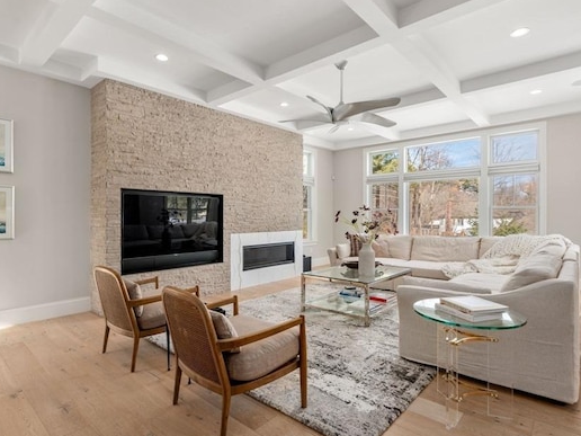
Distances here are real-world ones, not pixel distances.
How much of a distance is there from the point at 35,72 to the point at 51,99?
0.32 meters

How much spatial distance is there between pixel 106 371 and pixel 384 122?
3.83 metres

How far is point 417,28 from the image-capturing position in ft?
9.59

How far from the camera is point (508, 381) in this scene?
2.26 metres

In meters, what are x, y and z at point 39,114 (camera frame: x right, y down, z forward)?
(-3.00, -1.24, 4.05)

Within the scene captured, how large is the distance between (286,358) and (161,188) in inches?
132

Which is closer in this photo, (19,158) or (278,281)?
(19,158)

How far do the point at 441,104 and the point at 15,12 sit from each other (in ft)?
17.9

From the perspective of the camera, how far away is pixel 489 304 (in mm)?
1952

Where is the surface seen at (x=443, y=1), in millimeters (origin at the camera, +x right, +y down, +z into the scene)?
(1236, -1750, 2696)

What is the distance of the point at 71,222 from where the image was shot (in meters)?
4.31

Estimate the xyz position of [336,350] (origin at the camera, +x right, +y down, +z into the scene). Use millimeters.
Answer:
(409, 1188, 3012)

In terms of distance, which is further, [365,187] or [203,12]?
[365,187]

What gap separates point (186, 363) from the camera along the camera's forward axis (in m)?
2.09

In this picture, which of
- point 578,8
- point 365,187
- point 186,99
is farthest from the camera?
point 365,187

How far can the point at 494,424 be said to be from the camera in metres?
1.97

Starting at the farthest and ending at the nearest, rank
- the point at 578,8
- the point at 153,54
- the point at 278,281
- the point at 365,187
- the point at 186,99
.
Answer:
the point at 365,187 > the point at 278,281 > the point at 186,99 > the point at 153,54 > the point at 578,8

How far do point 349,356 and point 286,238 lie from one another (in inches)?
150

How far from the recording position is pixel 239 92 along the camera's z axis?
4.53 m

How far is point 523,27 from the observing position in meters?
3.26

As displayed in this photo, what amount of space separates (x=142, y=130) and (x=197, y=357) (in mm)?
3472

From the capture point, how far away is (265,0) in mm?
2843
